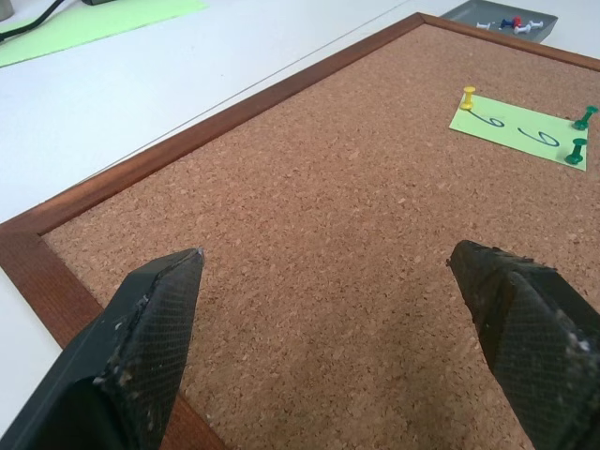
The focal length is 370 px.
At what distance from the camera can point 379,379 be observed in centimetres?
12.3

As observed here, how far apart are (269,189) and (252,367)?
0.090 meters

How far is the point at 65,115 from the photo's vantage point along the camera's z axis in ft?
0.797

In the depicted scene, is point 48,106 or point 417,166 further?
point 48,106

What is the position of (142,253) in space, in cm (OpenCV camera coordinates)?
(-6.7, 1.0, 15.7)

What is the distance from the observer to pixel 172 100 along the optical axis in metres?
0.257

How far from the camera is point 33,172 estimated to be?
7.99 inches

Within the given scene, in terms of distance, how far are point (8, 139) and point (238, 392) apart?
0.219 metres

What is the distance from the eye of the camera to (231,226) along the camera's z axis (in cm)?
16.8

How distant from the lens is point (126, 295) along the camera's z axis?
0.071 m

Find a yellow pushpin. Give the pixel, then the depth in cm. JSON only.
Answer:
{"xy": [468, 93], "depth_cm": 24.0}

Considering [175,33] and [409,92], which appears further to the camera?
[175,33]

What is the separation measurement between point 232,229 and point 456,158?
0.130 metres

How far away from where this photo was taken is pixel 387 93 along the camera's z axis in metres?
0.255

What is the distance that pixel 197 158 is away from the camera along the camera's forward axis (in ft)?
0.665

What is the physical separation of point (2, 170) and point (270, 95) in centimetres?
16.4

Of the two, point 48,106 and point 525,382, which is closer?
point 525,382

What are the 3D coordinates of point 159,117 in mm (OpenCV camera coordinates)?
(-92, -74, 242)
